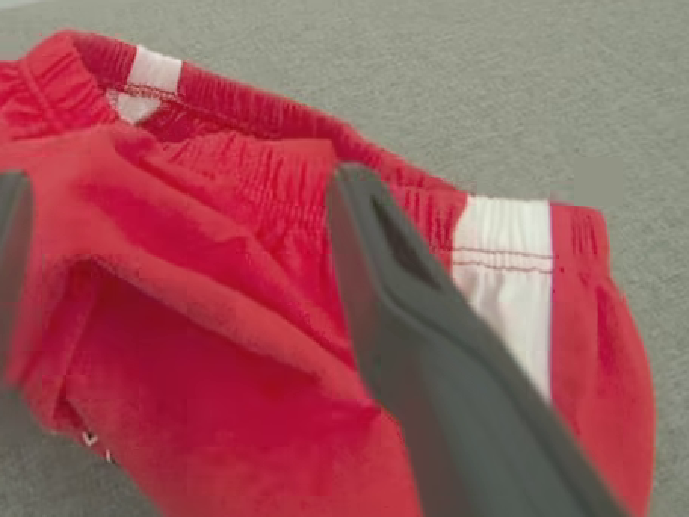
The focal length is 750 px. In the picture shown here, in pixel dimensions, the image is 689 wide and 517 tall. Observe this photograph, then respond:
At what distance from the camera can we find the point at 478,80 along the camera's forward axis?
315 mm

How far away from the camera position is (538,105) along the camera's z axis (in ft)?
1.017

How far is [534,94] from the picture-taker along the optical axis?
12.36 inches

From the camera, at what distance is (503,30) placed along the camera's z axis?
34.5 cm
